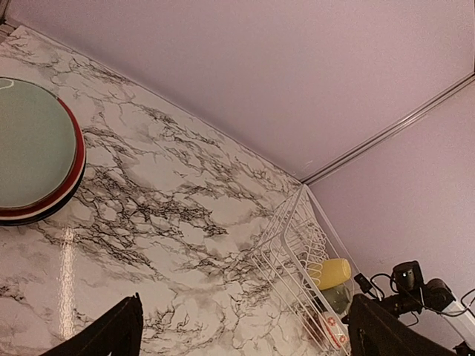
To reach the black-rimmed cream plate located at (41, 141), the hand has to go left.
Measured along the approach axis, the fingertips are short of the black-rimmed cream plate by 0.18 meters.
Measured in the wrist cam image, the black-rimmed cream plate's vertical distance from the end effector's aim line is 0.03 meters up.
